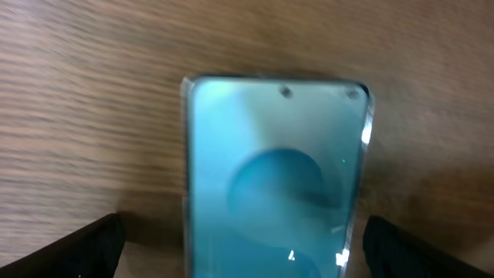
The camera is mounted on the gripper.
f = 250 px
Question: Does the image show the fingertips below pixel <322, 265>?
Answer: no

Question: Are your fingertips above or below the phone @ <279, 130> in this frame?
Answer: below

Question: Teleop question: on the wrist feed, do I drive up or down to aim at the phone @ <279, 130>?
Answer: up

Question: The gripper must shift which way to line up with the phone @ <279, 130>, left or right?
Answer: right

